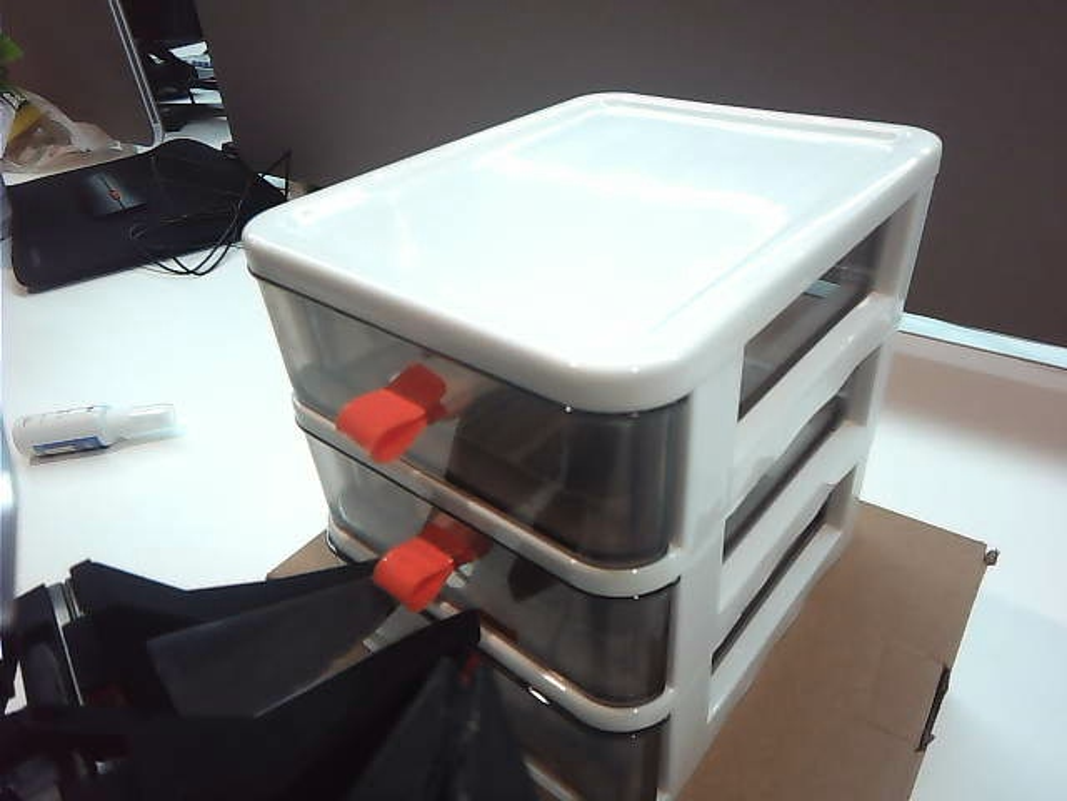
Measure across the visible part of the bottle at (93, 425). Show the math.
Physical size ≈ 3.5 cm
Edges: (91, 405), (98, 453)
Size in the image = √((98 - 91)² + (453 - 405)²) = 49 px
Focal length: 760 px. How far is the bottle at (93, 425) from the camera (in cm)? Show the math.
Distance = focal length · physical size / size in the image = 760 · 3.5 / 49 = 54.3 cm
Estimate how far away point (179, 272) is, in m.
0.802
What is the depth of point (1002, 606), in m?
0.390
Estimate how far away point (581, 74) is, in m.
0.640
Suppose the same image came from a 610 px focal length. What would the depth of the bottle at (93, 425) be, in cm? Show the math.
Distance = focal length · physical size / size in the image = 610 · 3.5 / 49 = 43.6 cm
